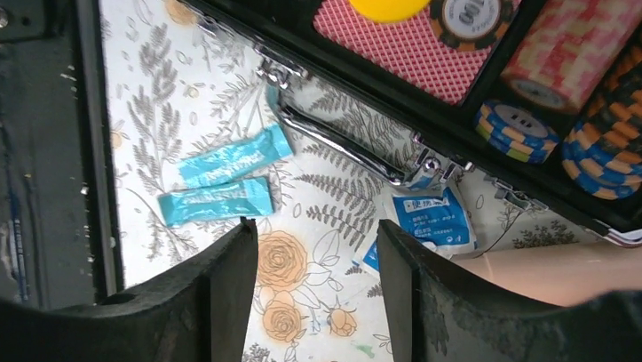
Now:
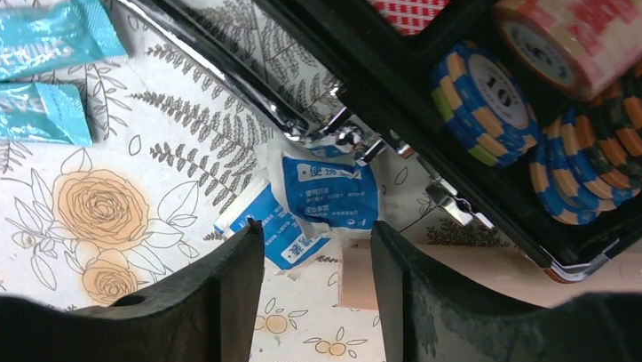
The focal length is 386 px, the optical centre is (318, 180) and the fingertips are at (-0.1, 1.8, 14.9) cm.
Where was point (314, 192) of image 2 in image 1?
[418, 218]
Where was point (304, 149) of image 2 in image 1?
[405, 189]
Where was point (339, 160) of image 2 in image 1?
[431, 193]
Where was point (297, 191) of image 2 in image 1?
[406, 219]
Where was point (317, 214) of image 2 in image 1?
[423, 235]
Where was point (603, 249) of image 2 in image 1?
out of view
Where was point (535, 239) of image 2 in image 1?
[586, 214]
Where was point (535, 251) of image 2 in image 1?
[592, 223]
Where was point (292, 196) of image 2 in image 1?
[404, 223]
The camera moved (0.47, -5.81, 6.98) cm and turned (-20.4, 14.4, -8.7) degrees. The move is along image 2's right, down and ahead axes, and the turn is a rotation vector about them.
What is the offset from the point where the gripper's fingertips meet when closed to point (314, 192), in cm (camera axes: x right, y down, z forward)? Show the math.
In image 1: (418, 218)
Lens distortion: small
With the camera's turn undone = (418, 218) rotated by (20.4, -14.4, 8.7) degrees = (323, 86)
Shift in y = 86 − 192 = -106 px
Pixels from centre = 86 − 180 = -94 px
Depth = (focal length × move down − pixels from centre × move ahead) / shift = (386 × (-5.81) − (-94) × 6.98) / (-106) = (-2242.66 − (-656.12)) / (-106) = -1586.54 / (-106) = 15.0 cm
Right of the camera = (x − centre x) × depth / focal length = (314 − 318) × 15.0 / 386 = -0.2 cm
Down from the camera = (y − centre y) × depth / focal length = (192 − 180) × 15.0 / 386 = 0.5 cm
From the fingertips = (right, down, depth) − fingertips = (-0.2, 0.5, 15.0) − (-0.1, 1.8, 14.9) = (-0.1, -1.3, 0.1) cm
Between the fingers? maybe
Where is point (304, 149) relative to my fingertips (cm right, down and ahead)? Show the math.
In image 1: (405, 189)
Lens distortion: small
With the camera's turn undone = (405, 189) rotated by (20.4, -14.4, 8.7) degrees = (316, 54)
Shift in y = 54 − 149 = -95 px
Pixels from centre = 54 − 180 = -126 px
Depth = (focal length × move down − pixels from centre × move ahead) / shift = (386 × (-5.81) − (-126) × 6.98) / (-95) = (-2242.66 − (-879.48)) / (-95) = -1363.18 / (-95) = 14.3 cm
Right of the camera = (x − centre x) × depth / focal length = (304 − 318) × 14.3 / 386 = -0.5 cm
Down from the camera = (y − centre y) × depth / focal length = (149 − 180) × 14.3 / 386 = -1.1 cm
From the fingertips = (right, down, depth) − fingertips = (-0.5, -1.1, 14.3) − (-0.1, 1.8, 14.9) = (-0.4, -2.9, -0.6) cm
Between the fingers? no
